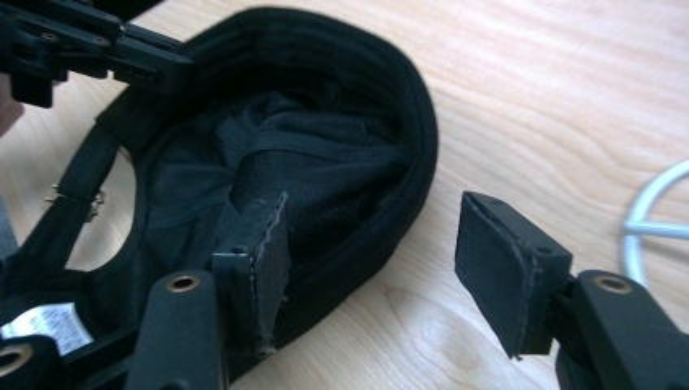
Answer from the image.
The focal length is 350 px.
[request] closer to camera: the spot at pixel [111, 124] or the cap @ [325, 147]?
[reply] the cap @ [325, 147]
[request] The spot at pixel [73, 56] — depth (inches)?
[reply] 6.8 in
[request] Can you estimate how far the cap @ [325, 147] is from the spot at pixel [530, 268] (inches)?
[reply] 4.7 in
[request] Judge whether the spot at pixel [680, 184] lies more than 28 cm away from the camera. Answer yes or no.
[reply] no
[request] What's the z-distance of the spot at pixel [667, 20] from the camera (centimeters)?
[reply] 21.3 cm
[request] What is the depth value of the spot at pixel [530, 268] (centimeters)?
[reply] 7.0 cm
